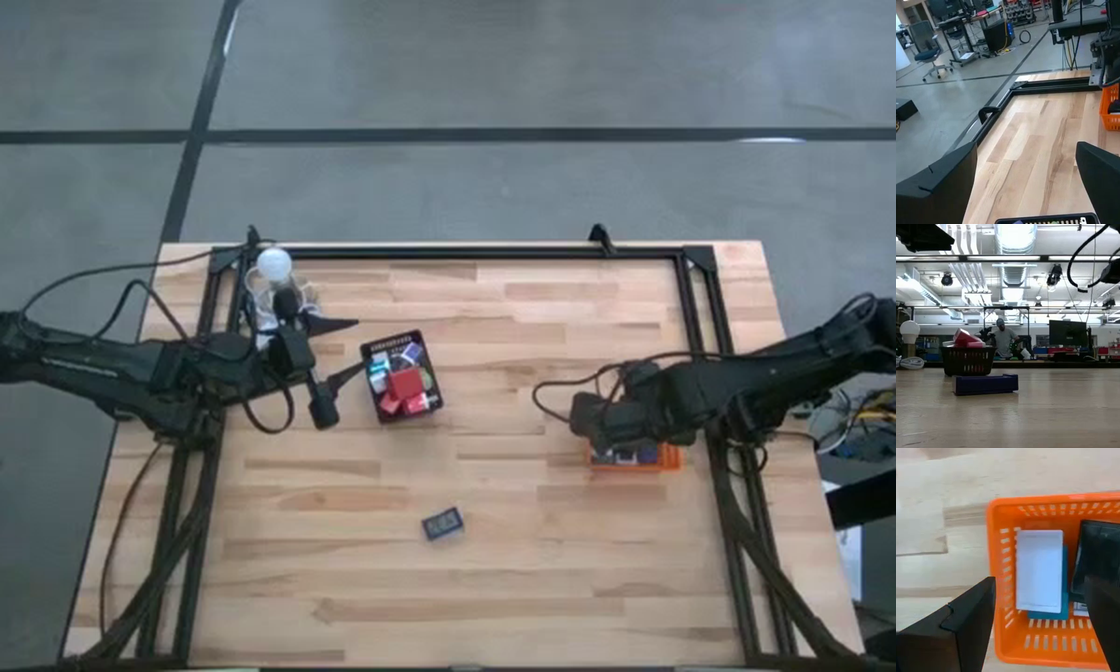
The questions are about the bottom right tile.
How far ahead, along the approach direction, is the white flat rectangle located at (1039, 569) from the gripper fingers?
53 millimetres

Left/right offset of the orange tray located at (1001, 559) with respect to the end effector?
left 27 millimetres

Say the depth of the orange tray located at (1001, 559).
151 millimetres

